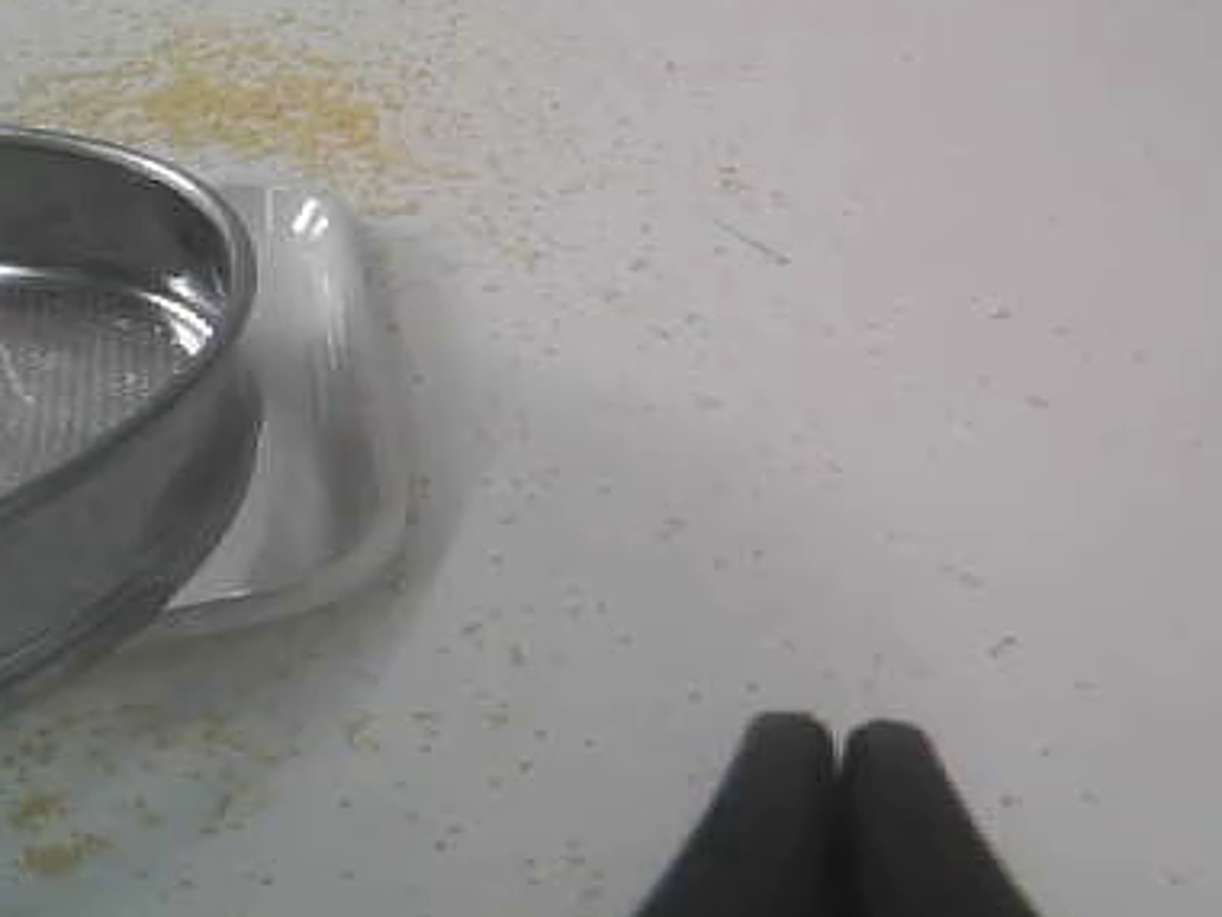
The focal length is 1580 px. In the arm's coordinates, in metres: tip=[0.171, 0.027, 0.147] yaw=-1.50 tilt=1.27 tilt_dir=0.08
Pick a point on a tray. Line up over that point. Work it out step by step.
Tray: pixel (313, 413)
Where the gripper would land: below the image
Gap right in the image ≈ -0.135 m
Gap up in the image ≈ 0.249 m
Image right, in the arm's axes = (cos(yaw), sin(yaw)) = (cos(-1.50), sin(-1.50)) = (0.071, -0.997)
Image up, in the arm's axes = (-sin(yaw), cos(yaw)) = (0.997, 0.071)
Move = gap right × image right + gap up × image up = -0.135 × (0.071, -0.997) + 0.249 × (0.997, 0.071) = (0.239, 0.152) m
Goal = tip + move = (0.171, 0.027) + (0.239, 0.152) = (0.410, 0.179) m
Length of the move = √(0.239² + 0.152²) = 0.283 m
Lined up to begin with (within 0.02 m)? 0.283 ≥ 0.02, so no
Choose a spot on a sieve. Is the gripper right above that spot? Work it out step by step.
Sieve: pixel (8, 426)
Where the gripper would land: below the image
Gap right in the image ≈ -0.201 m
Gap up in the image ≈ 0.231 m
Image right, in the arm's axes = (cos(yaw), sin(yaw)) = (cos(-1.50), sin(-1.50)) = (0.071, -0.997)
Image up, in the arm's axes = (-sin(yaw), cos(yaw)) = (0.997, 0.071)
Move = gap right × image right + gap up × image up = -0.201 × (0.071, -0.997) + 0.231 × (0.997, 0.071) = (0.216, 0.217) m
Goal = tip + move = (0.171, 0.027) + (0.216, 0.217) = (0.387, 0.244) m
Length of the move = √(0.216² + 0.217²) = 0.306 m
Lined up (within 0.02 m)? 0.306 ≥ 0.02, so no
